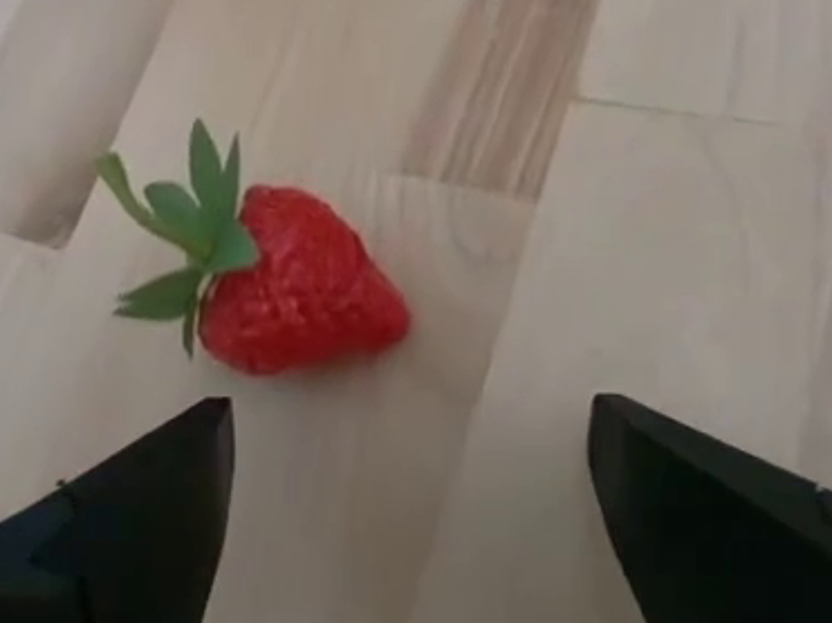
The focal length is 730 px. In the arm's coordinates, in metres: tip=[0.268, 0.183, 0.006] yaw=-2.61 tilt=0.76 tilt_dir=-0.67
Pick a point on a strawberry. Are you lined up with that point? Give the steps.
Strawberry: pixel (279, 290)
Where the gripper would land if it went straight down: (433, 442)
Offset right in the image ~ -0.018 m
Offset up in the image ~ 0.021 m
Image right, in the arm's axes = (cos(yaw), sin(yaw)) = (cos(-2.61), sin(-2.61)) = (-0.862, -0.507)
Image up, in the arm's axes = (-sin(yaw), cos(yaw)) = (0.507, -0.862)
Move = offset right * image right + offset up * image up = -0.018 * (-0.862, -0.507) + 0.021 * (0.507, -0.862) = (0.026, -0.009) m
Target = tip + move = (0.268, 0.183) + (0.026, -0.009) = (0.294, 0.174) m
Distance to move = sqrt(0.026**2 + (-0.009)**2) = 0.028 m
Lined up (within 0.02 m)? 0.028 >= 0.02, so no
